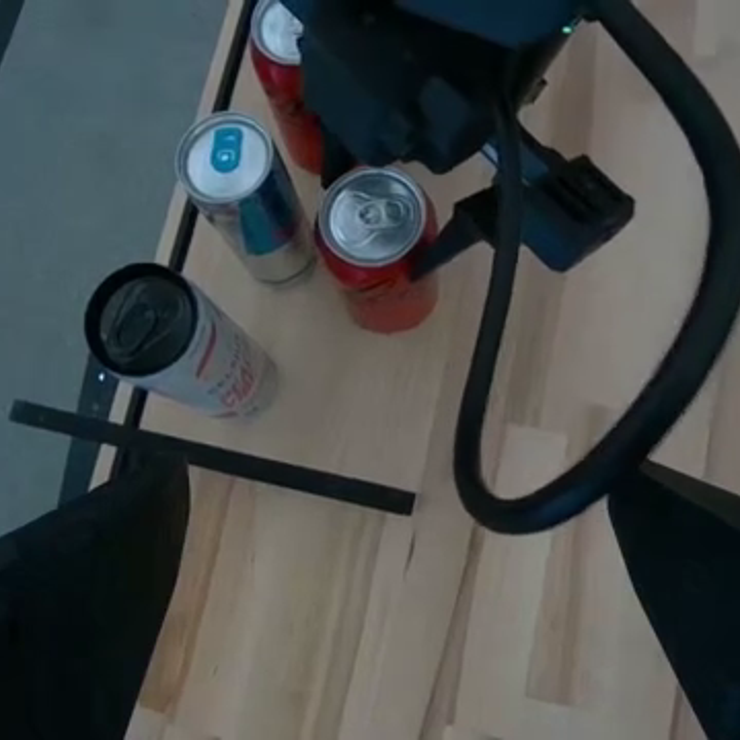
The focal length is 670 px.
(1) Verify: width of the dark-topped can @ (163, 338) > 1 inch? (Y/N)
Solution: Y
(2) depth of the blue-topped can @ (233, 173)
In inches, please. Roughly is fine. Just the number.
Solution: 13
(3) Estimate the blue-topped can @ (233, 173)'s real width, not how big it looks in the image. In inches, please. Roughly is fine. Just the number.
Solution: 2
